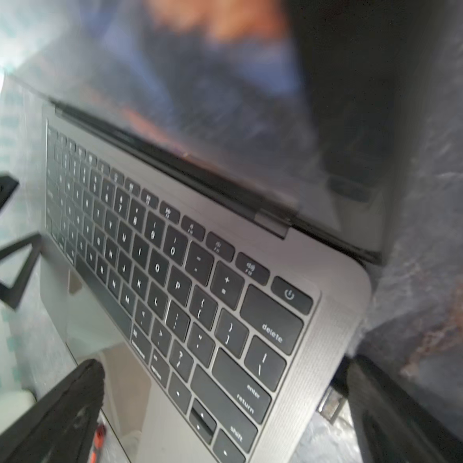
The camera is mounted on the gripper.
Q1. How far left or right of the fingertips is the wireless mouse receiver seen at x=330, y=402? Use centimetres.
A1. 4.1 centimetres right.

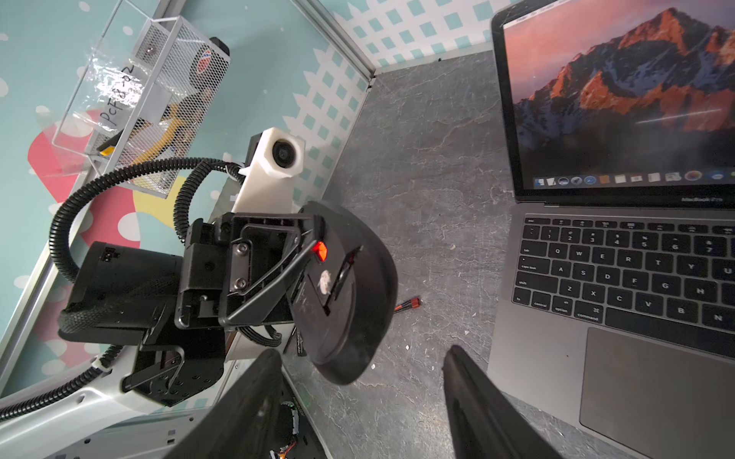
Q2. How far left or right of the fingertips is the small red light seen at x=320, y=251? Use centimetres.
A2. 2.1 centimetres left.

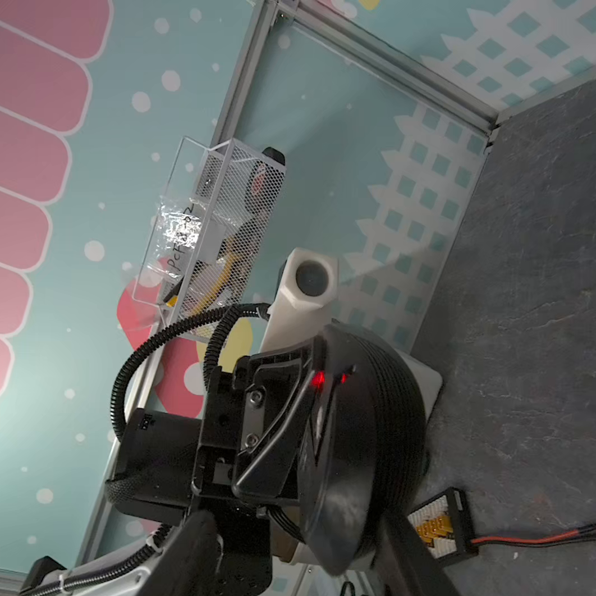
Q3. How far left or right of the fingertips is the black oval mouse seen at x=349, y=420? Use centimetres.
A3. 1.4 centimetres right.

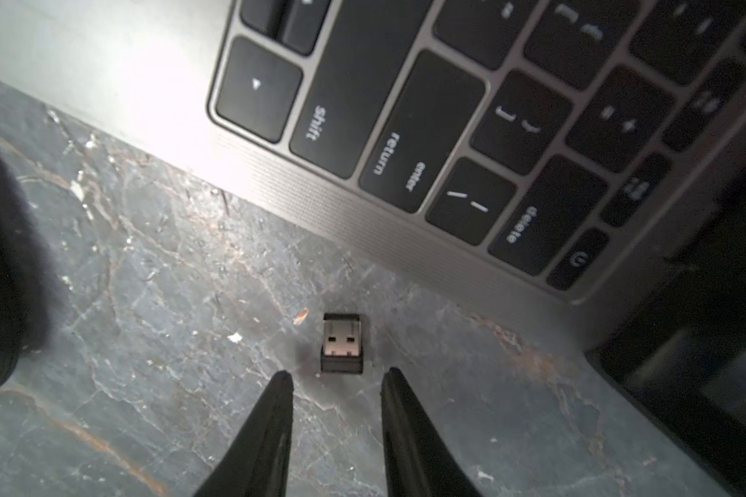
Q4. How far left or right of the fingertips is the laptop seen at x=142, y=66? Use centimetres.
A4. 4.9 centimetres left.

